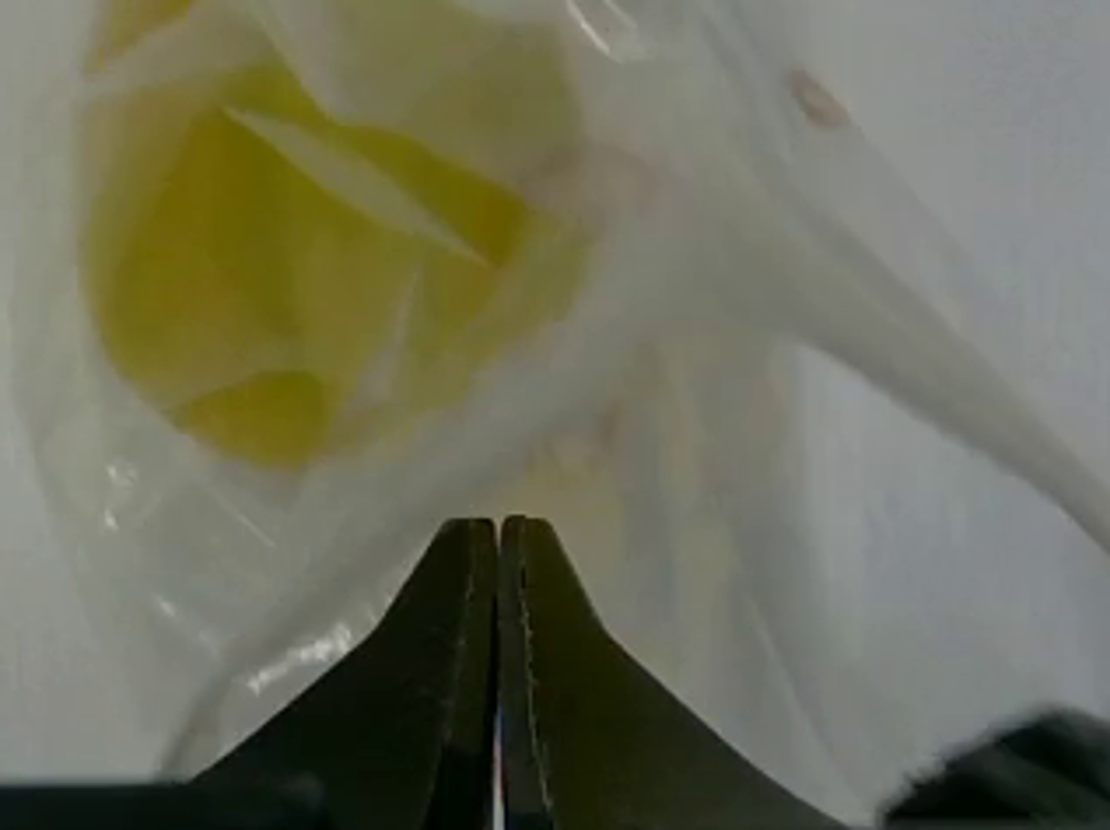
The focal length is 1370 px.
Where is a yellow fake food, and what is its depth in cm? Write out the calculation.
Pixel: (334, 117)
Edges: (93, 44), (565, 70)
Size in the image = √((565 − 93)² + (70 − 44)²) = 473 px
Actual size ≈ 6.6 cm
Depth = focal length × actual size / size in the image = 1370 × 6.6 / 473 = 19.1 cm
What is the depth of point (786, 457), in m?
0.208
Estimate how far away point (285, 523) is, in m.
0.198
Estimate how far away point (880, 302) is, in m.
0.207
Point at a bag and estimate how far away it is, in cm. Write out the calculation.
Pixel: (442, 204)
Edges: (130, 666), (866, 143)
Size in the image = √((866 − 130)² + (666 − 143)²) = 903 px
Actual size ≈ 13.2 cm
Depth = focal length × actual size / size in the image = 1370 × 13.2 / 903 = 20.0 cm
